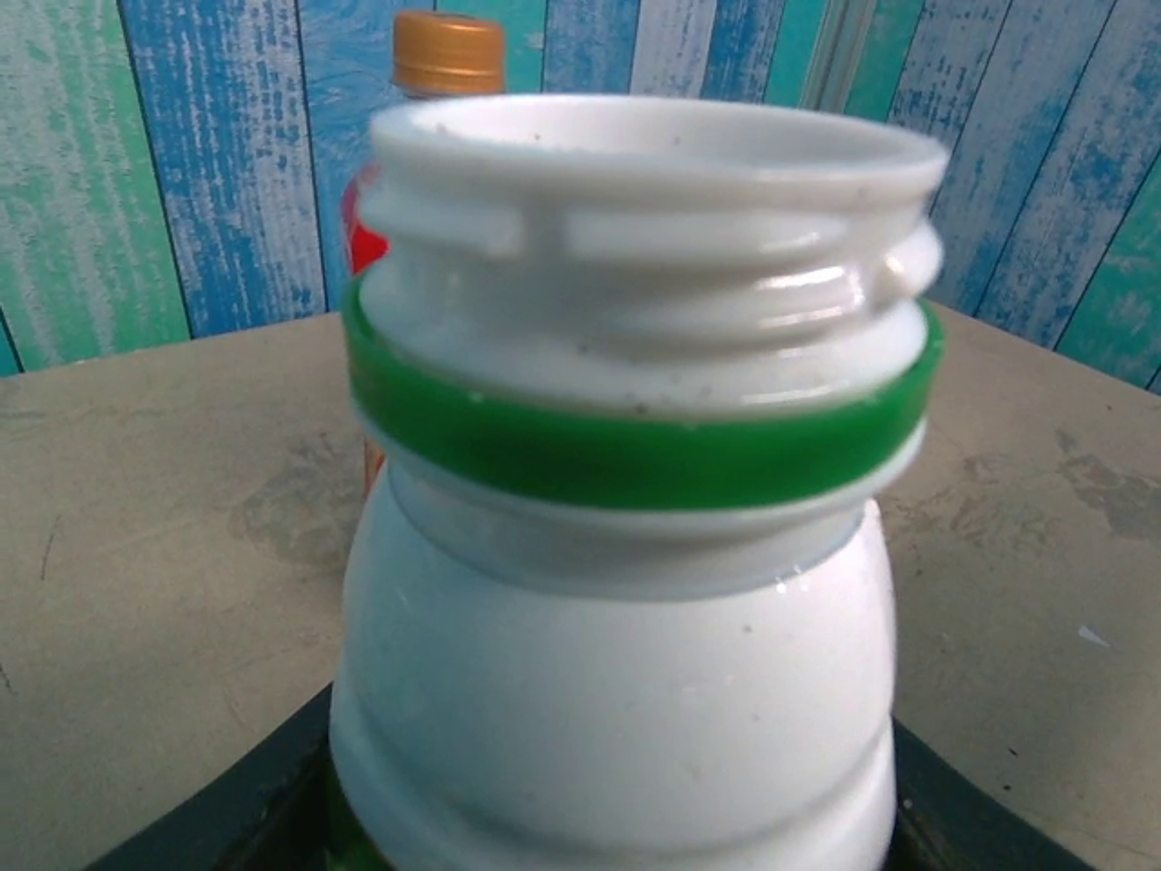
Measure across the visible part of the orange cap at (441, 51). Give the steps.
Physical size ≈ 2.9 cm
Edges: (394, 51), (503, 51)
Size in the image = 503 - 394 = 109 px
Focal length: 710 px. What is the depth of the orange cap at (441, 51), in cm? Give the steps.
Distance = focal length * physical size / size in the image = 710 * 2.9 / 109 = 18.9 cm
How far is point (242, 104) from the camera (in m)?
0.431
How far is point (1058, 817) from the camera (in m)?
0.255
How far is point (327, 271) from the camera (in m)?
0.516
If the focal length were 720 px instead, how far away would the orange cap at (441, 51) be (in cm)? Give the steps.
Distance = focal length * physical size / size in the image = 720 * 2.9 / 109 = 19.2 cm
